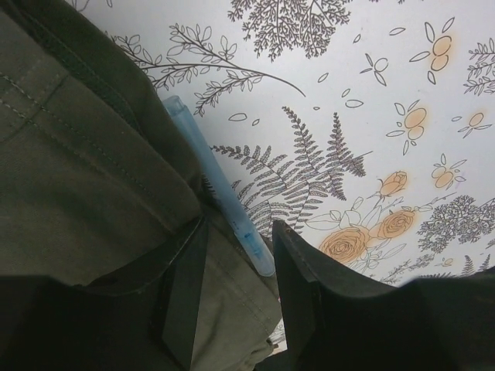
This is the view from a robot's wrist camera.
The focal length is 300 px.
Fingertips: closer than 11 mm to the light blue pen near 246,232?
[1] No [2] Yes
1

